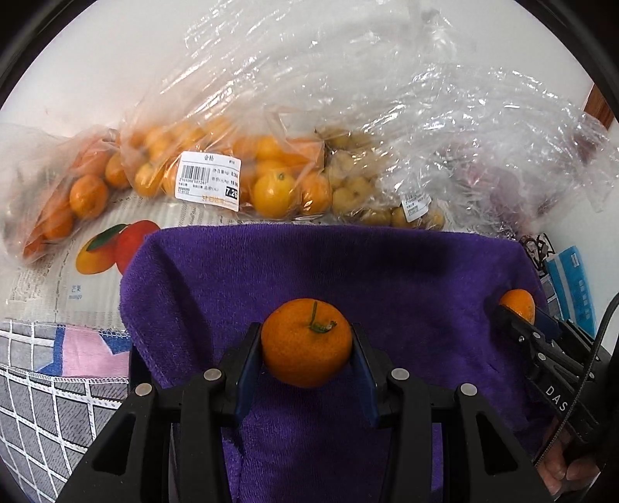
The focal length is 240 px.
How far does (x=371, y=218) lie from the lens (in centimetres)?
16.8

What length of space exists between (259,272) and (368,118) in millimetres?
142

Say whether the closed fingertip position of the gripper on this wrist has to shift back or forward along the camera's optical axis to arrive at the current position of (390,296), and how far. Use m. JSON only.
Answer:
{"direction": "forward", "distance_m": 0.022}

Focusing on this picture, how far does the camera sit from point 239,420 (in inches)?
2.44

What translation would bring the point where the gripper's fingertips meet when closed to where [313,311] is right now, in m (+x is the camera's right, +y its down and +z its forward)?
(0.004, -0.016, -0.029)

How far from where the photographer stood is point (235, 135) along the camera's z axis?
0.144 meters

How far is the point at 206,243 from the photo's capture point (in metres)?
0.117

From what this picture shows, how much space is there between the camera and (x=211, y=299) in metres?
0.122

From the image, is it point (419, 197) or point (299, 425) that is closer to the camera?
point (299, 425)

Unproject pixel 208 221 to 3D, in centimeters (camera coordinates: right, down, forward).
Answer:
(-7.1, -3.5, 16.3)

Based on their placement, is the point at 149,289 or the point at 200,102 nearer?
the point at 149,289

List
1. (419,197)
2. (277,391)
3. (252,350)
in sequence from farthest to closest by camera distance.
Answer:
(419,197), (277,391), (252,350)

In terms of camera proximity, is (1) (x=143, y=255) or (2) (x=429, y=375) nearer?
(1) (x=143, y=255)

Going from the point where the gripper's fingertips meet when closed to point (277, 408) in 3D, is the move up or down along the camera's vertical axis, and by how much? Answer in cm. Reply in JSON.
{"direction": "down", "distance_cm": 3.9}

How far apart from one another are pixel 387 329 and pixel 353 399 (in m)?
0.049

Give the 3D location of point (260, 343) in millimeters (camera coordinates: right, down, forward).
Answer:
(-20, 33, 100)

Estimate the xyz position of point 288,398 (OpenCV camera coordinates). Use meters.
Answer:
(-0.009, 0.069, 0.114)

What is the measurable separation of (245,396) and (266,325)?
0.036 metres

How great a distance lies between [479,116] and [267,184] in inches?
6.65

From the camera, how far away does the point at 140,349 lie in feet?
0.280

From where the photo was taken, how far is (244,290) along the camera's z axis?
128 millimetres

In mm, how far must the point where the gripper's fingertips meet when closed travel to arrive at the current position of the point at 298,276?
31

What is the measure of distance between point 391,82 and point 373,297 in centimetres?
16.1

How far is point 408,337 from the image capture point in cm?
14.2

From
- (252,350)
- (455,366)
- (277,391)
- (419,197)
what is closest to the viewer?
(252,350)

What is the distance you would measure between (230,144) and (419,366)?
0.195 meters

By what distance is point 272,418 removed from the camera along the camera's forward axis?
107 mm
